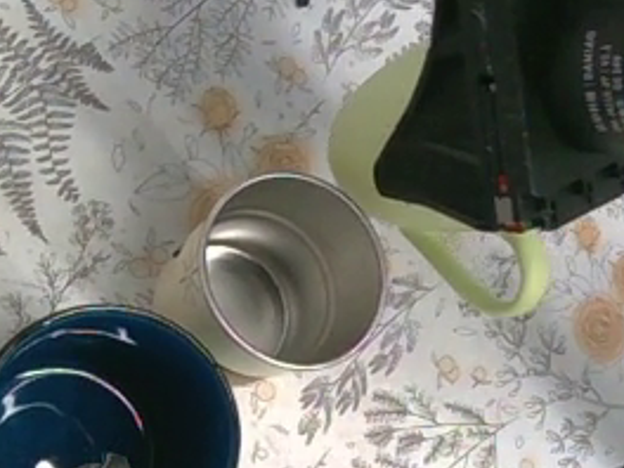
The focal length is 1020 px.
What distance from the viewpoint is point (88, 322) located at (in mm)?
356

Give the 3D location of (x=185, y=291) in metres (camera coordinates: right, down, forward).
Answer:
(-0.046, 0.023, 0.393)

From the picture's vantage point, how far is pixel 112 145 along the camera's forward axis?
0.465 meters

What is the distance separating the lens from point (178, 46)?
49.3 centimetres

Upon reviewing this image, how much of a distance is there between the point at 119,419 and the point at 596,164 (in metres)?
0.218

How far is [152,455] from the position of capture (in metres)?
0.417

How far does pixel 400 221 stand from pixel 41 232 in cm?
15.0

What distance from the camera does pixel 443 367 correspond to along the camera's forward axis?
1.664 feet

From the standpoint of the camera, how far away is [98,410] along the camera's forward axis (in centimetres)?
41.8

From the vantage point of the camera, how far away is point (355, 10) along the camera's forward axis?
544 millimetres

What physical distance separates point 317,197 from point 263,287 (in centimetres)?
6.7

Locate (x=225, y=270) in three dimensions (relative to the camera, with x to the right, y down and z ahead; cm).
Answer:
(-3.7, 1.7, 46.5)

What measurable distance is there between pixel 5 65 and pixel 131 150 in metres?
0.060

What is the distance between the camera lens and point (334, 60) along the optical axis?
52.9cm

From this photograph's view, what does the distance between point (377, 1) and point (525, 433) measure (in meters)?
0.240

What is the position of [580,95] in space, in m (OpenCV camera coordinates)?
(0.079, -0.040, 0.297)

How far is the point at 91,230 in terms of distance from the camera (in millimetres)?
451
